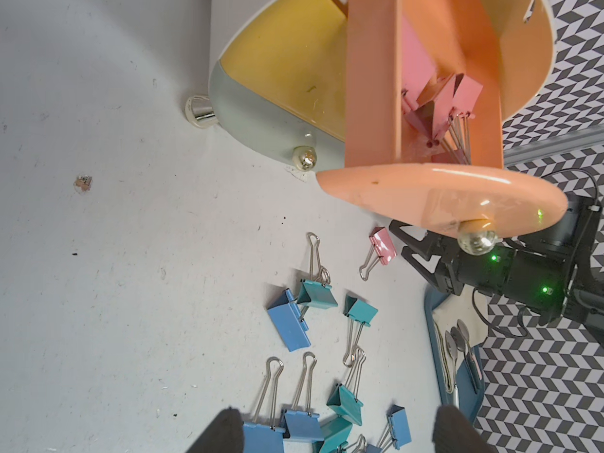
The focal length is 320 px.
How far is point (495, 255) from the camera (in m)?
0.38
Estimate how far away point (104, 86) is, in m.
0.24
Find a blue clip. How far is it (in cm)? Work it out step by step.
Position in the image: (283, 311)
Endpoints: (278, 299), (302, 348)
Size in pixels = sqrt((302 - 278)**2 + (348 - 299)**2) = 55 px
True size ~ 5.6 cm
Distance = focal length * true size / size in pixels = 320 * 5.6 / 55 = 32.6 cm
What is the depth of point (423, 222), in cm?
19.9
